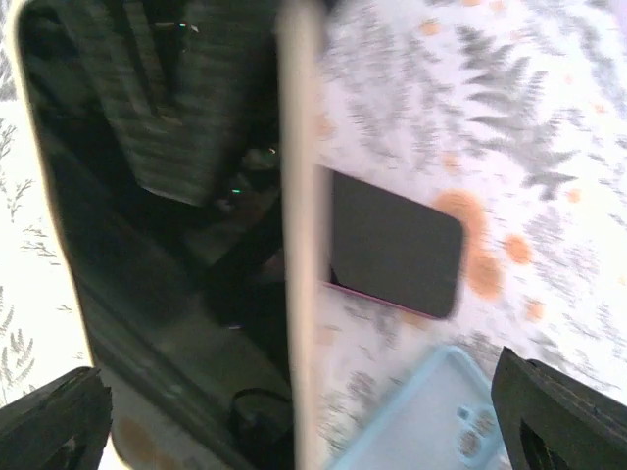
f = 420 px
In the real scene, the spot at pixel column 446, row 347 and the spot at pixel column 231, row 21 are separated by 0.257 meters, point to point.
Looking at the spot at pixel column 602, row 398 and the spot at pixel column 446, row 347, what sits nearer the lens is the spot at pixel column 602, row 398.
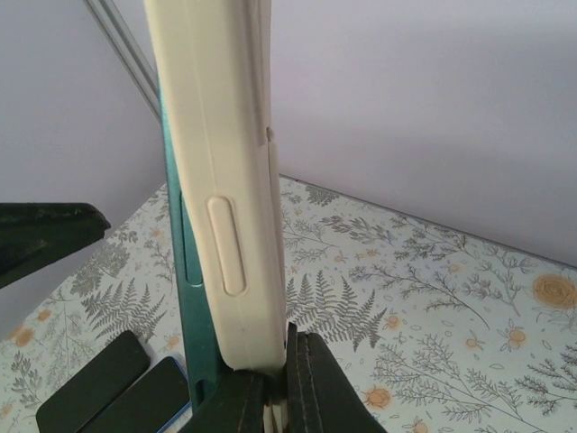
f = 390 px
In the real scene, the spot at pixel column 306, row 289 and the spot at pixel column 468, row 28 are separated by 0.318 meters, point to point.
Looking at the spot at pixel column 468, row 28 and the spot at pixel column 252, row 413, what sits nearer the lens is the spot at pixel column 252, row 413.
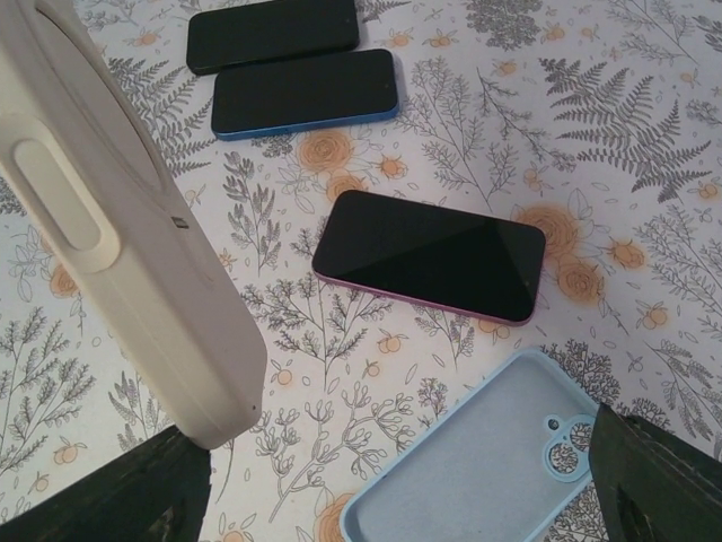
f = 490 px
In the real scene, the spot at pixel column 352, row 248 and the spot at pixel column 385, row 457 are separated by 0.133 meters, point to point.
Looking at the spot at pixel column 352, row 248 and the spot at pixel column 385, row 457, what sits nearer the lens is the spot at pixel column 385, row 457.
